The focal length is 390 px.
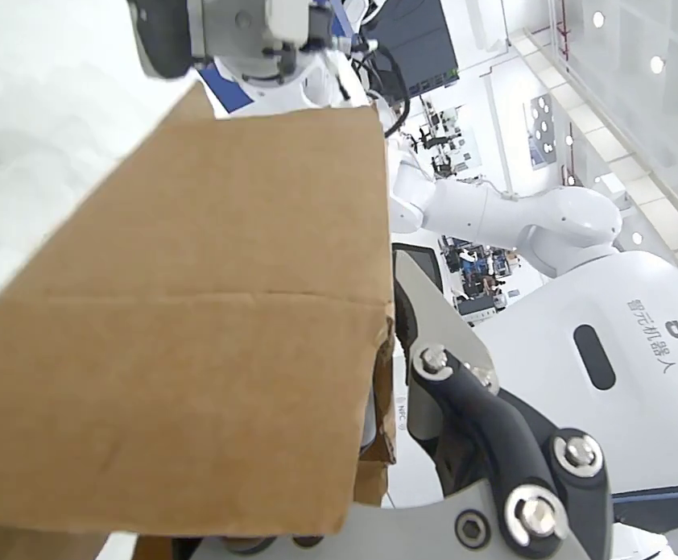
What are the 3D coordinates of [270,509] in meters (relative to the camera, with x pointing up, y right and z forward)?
(-0.032, -0.009, 0.056)

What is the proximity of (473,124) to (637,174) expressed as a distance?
257.2 centimetres

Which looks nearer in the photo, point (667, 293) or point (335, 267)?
point (335, 267)

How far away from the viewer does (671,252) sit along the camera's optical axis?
13.713 ft

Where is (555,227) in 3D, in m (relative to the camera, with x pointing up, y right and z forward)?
(0.075, 0.313, 0.521)

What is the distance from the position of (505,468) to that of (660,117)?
6.368m

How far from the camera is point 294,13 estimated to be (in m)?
0.192

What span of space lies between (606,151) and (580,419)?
248.83 inches

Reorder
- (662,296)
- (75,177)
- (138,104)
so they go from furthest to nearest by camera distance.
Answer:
(138,104) > (75,177) > (662,296)

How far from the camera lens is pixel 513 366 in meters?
0.414

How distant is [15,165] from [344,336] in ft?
1.470

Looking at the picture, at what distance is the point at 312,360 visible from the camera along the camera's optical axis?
67mm

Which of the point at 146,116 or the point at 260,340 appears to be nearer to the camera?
the point at 260,340

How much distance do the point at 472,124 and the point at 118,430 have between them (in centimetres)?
689.7

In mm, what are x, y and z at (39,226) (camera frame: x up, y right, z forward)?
(50, -282, 383)

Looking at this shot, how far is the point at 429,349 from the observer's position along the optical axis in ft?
0.289

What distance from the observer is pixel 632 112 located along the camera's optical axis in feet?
15.905

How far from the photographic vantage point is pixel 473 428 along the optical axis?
0.074 meters

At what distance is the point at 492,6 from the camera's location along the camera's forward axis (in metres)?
5.751

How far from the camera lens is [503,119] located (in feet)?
19.367

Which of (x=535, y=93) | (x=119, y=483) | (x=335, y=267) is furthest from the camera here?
(x=535, y=93)

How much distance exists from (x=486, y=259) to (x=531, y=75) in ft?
10.288

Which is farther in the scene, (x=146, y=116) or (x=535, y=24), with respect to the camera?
(x=535, y=24)
